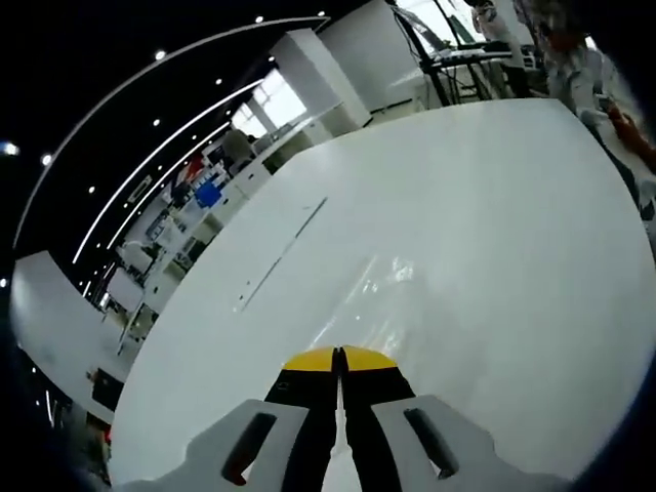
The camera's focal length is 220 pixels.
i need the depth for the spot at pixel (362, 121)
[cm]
391.8 centimeters from the camera.
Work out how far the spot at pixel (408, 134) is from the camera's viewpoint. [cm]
Its depth is about 48.2 centimeters.
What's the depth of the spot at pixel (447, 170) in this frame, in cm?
I'd estimate 30.0 centimeters.
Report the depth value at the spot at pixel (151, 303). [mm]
The spot at pixel (151, 303) sits about 1361 millimeters away.
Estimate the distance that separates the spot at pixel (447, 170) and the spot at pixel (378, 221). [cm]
About 14.6 centimeters apart.
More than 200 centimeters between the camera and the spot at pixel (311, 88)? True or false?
true
